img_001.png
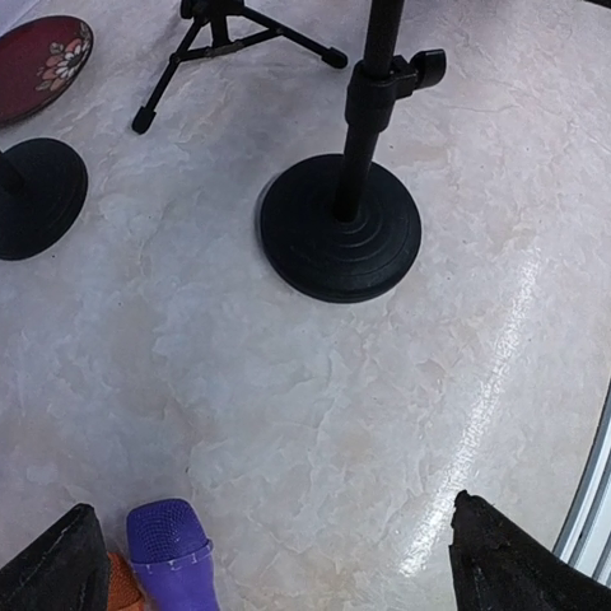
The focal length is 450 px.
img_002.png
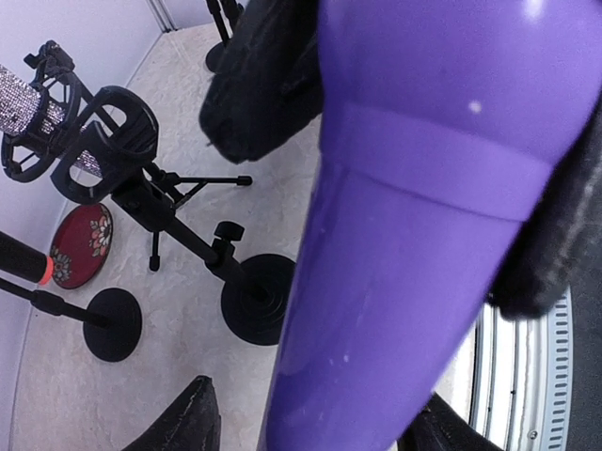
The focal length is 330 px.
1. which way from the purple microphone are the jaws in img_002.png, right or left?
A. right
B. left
B
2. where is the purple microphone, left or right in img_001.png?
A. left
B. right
A
